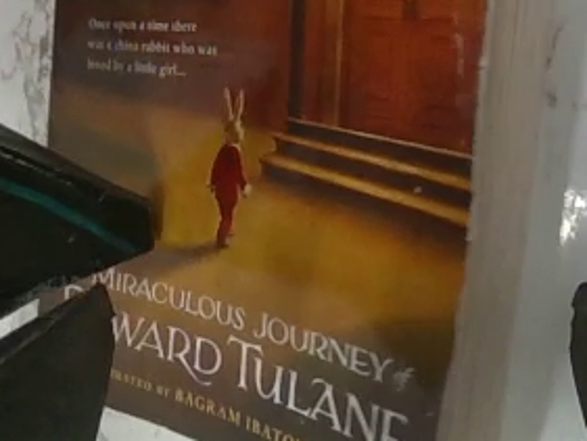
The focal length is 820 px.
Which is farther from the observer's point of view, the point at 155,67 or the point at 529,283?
the point at 155,67

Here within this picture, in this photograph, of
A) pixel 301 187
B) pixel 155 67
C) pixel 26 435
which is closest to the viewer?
pixel 26 435

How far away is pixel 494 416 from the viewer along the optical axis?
157mm

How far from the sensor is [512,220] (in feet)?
0.49

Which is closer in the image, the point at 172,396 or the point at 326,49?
the point at 326,49

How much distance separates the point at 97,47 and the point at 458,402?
0.12m

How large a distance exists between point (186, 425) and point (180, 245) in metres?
0.04

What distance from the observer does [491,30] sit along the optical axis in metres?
0.13

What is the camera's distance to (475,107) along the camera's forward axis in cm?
13.6

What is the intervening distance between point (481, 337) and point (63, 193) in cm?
9.0

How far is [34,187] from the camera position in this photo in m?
0.17

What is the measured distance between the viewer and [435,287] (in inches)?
5.60

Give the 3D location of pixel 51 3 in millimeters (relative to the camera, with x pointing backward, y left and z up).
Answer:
(-237, 69, 62)

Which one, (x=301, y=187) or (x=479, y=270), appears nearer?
(x=479, y=270)

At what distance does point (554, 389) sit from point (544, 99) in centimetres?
5.6

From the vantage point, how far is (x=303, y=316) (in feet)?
0.54

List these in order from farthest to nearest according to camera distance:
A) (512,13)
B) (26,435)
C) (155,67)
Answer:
(155,67), (512,13), (26,435)

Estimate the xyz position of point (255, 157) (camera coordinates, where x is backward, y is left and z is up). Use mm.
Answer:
(-170, 7, 13)

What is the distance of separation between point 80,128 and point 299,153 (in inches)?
2.86

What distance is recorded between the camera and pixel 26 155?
0.17 m

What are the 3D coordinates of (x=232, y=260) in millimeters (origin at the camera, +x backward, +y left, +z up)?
(-176, 13, -8)

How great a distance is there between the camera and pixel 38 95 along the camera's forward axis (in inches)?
9.55
